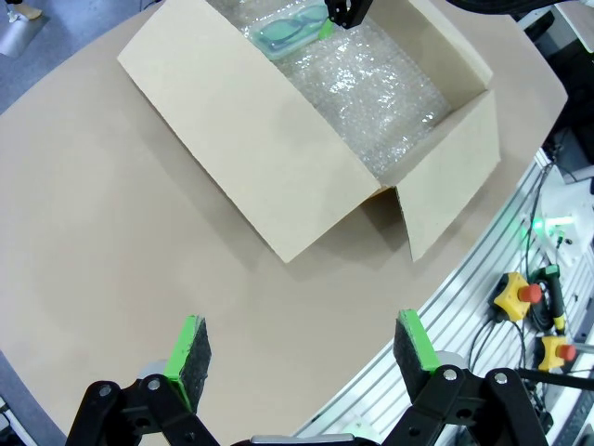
Along the viewing direction, how far away is the point at (572, 160)? Use a full sentence.
=> From where the picture was taken, the point at (572, 160) is about 1.768 m away.
which is deeper the point at (423, 19) or the point at (484, 193)
Use a full sentence.
=> Of the point at (423, 19) and the point at (484, 193), the one sitting further away is the point at (484, 193).
What depth does the camera see the point at (328, 102) at? Use a full sentence.
=> Looking through the camera, the point at (328, 102) is about 0.430 m away.
how far is it the point at (186, 297) to the point at (328, 102)
Use a full sentence.
=> From the point at (186, 297) to the point at (328, 102) it is 0.306 m.
Distance of the point at (479, 100) from camera < 0.7 m? Yes or no?
=> Yes.
Estimate the distance that separates the point at (410, 201) and the point at (479, 100). Use a full sentence.
=> As the crow flies, the point at (410, 201) to the point at (479, 100) is 0.190 m.
